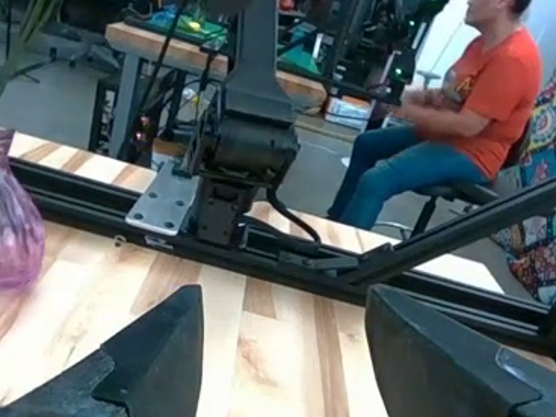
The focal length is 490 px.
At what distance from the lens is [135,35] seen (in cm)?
160.9

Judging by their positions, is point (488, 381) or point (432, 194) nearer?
point (488, 381)

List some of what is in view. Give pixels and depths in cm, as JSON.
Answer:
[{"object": "orange shirt", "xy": [463, 92], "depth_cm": 190.8}]

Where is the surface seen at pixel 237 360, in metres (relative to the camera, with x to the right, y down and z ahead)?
(-0.030, 0.112, 0.356)

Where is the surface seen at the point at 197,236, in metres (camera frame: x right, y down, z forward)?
(-0.078, 0.027, 0.462)

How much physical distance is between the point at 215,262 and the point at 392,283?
182 millimetres

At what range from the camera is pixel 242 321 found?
0.399m

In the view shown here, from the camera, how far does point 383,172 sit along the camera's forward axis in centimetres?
188.3

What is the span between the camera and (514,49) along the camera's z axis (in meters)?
1.814

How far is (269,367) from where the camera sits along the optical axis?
0.358 m

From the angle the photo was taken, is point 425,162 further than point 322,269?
Yes

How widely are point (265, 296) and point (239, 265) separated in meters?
0.042

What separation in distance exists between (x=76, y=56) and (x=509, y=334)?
4133 millimetres

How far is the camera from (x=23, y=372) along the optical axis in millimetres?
285

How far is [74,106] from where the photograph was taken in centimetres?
320.9

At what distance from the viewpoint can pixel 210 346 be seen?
36.0 centimetres

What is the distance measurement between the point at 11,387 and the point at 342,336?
26.0cm

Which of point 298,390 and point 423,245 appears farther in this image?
point 423,245
